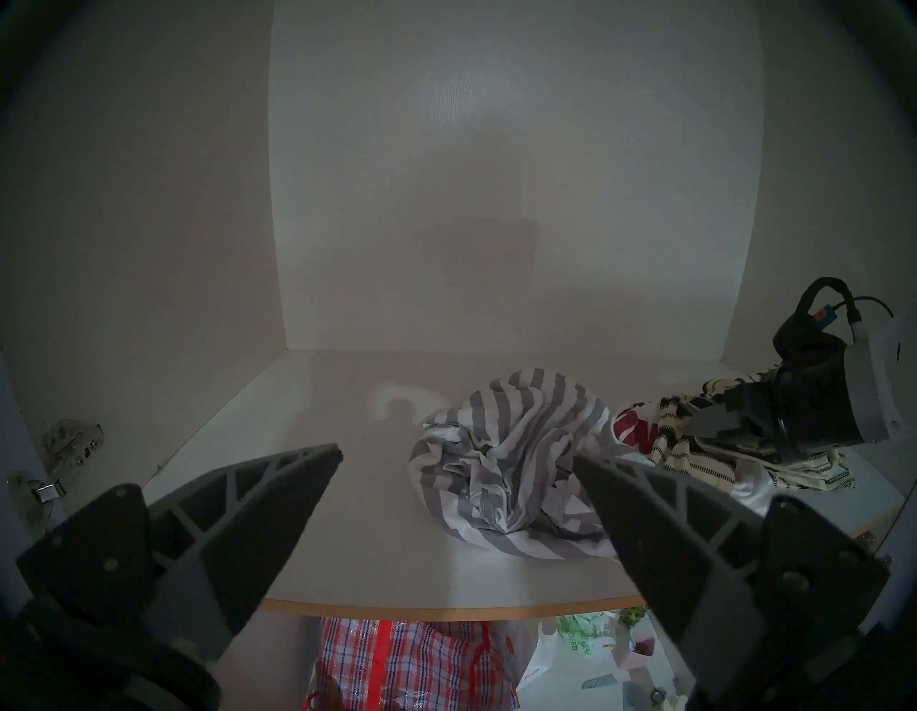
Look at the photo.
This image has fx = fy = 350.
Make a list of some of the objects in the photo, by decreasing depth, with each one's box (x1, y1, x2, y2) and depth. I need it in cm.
1. pink box: [612, 625, 655, 670], 74.3 cm
2. white plastic bag: [517, 618, 558, 689], 69.5 cm
3. red plaid bag: [306, 618, 519, 711], 66.0 cm
4. gray white striped cloth: [408, 369, 615, 559], 30.2 cm

